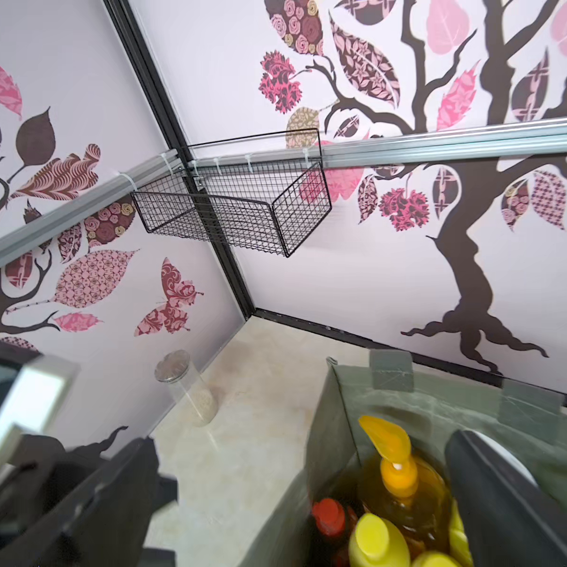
What planar move lines the claw up with the dish soap at (404,493), no forward motion? (in mm) Reply in plain English.
Needs 97 mm right and 229 mm down to point at the dish soap at (404,493).
offset fingertips→the red cap, gripper frame, all three axes
(in mm) Tell me briefly.
Estimate: 23 mm right, 240 mm down and 114 mm forward.
Tell me how far into the scene the dish soap at (404,493) sits, measured from the camera. (in mm) Answer in a sentence.
That's 309 mm.
